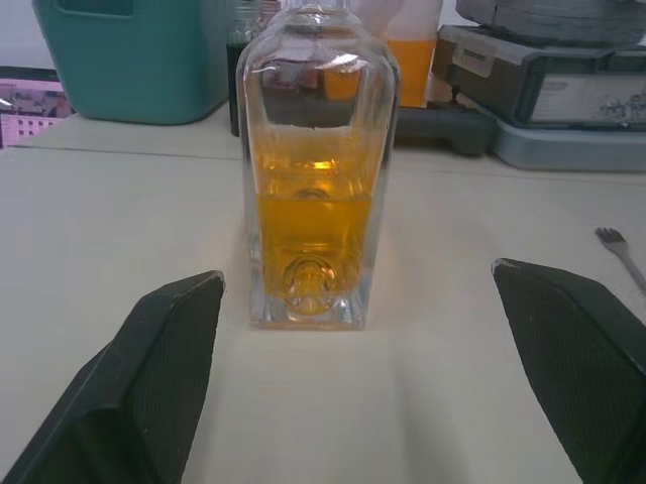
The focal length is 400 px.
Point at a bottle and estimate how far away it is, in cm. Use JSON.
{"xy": [319, 81], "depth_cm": 13.5}
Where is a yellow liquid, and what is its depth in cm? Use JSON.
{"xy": [414, 54], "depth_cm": 45.7}
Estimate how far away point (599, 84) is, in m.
0.34
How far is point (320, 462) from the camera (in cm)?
12.5
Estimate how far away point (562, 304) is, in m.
0.07
